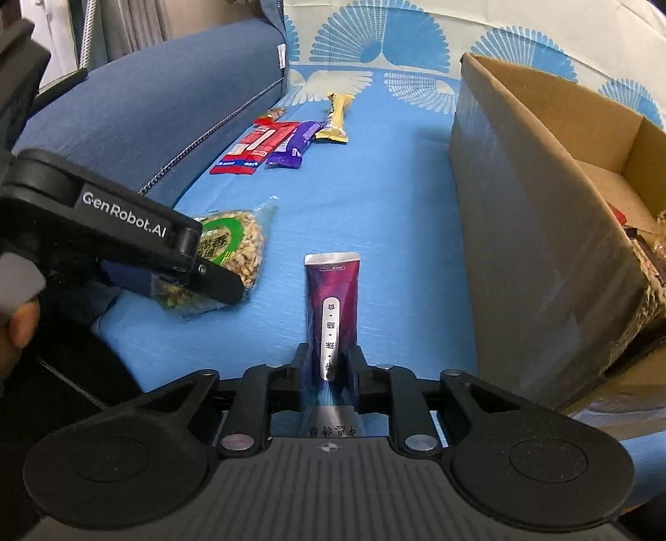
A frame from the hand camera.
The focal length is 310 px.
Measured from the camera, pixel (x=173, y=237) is 0.104 meters away.
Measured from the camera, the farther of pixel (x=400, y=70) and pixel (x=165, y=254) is pixel (x=400, y=70).
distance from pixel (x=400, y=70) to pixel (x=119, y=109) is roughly 0.507 meters
